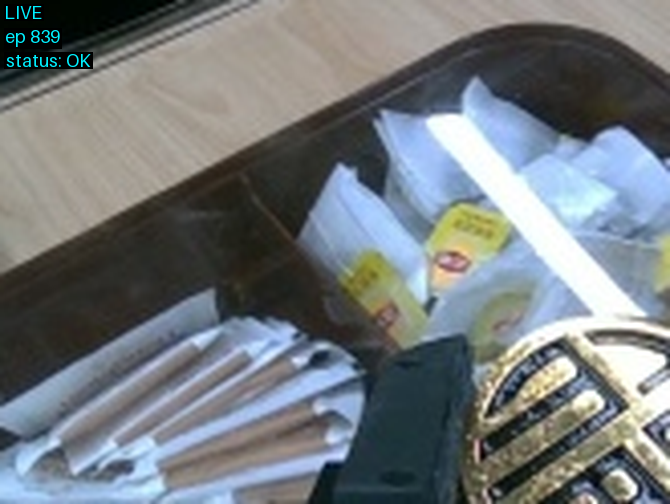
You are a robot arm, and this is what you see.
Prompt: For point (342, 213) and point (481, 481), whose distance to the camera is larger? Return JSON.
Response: {"estimate": "point (342, 213)"}

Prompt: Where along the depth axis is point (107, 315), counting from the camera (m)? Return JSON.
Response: {"estimate_m": 0.279}

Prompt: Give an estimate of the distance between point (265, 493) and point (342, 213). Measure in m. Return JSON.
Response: {"estimate_m": 0.099}

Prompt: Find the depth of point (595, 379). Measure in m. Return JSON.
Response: {"estimate_m": 0.089}

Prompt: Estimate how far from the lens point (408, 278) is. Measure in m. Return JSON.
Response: {"estimate_m": 0.265}

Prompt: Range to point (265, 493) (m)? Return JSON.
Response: {"estimate_m": 0.216}

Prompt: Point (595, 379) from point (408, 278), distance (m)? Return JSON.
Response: {"estimate_m": 0.177}

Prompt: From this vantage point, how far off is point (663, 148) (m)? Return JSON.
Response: {"estimate_m": 0.280}

